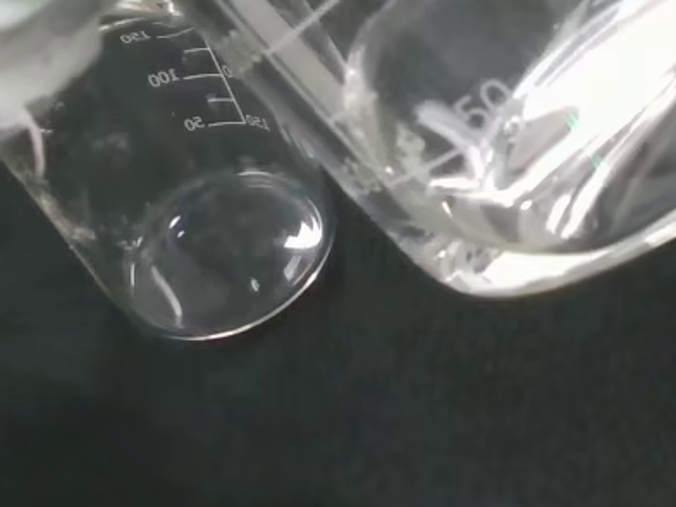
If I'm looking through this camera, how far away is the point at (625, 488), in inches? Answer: Approximately 8.1 in.
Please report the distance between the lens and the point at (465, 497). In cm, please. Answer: Approximately 21.4 cm.
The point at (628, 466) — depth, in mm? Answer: Approximately 209 mm.
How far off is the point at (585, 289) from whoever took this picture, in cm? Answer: Approximately 23.9 cm.
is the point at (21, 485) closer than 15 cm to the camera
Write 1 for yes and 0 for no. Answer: 0
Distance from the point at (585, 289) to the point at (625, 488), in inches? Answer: Approximately 2.0 in.
